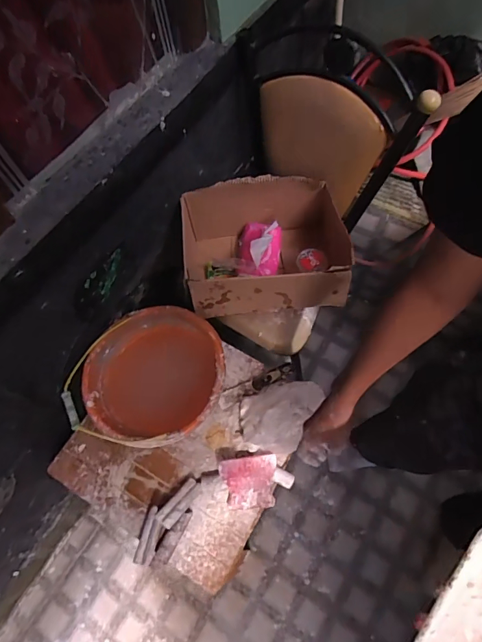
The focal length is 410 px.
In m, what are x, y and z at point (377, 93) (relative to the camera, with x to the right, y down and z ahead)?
(0.396, -0.661, 1.125)

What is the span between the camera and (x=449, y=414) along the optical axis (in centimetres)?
59.4

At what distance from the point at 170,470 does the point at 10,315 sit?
47.2 centimetres

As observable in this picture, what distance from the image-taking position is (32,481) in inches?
39.07

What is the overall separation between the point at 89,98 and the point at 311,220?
21.42 inches

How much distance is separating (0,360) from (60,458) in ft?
1.09

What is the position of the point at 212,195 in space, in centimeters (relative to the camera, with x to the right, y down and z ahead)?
(-6.3, -29.1, 93.2)

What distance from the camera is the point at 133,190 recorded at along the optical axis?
30.30 inches

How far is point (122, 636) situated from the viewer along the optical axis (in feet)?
3.93

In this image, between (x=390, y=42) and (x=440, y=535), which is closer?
(x=390, y=42)

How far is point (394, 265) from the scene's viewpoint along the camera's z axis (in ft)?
3.82

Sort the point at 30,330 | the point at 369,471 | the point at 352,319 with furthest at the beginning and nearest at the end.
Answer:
1. the point at 352,319
2. the point at 369,471
3. the point at 30,330

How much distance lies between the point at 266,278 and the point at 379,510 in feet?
2.70

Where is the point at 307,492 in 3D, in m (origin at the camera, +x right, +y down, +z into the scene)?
(0.204, 0.508, 1.287)

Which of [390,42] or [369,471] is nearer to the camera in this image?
[390,42]

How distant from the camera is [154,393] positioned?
2.992ft

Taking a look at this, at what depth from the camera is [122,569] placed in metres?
1.26

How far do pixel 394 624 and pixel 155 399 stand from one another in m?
0.88

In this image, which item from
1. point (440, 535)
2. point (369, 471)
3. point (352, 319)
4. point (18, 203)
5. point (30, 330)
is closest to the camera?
point (18, 203)

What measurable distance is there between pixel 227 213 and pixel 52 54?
0.50 metres

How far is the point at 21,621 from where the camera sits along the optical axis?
1221 millimetres

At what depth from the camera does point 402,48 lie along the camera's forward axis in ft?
3.25

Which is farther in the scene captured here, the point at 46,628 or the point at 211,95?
the point at 46,628
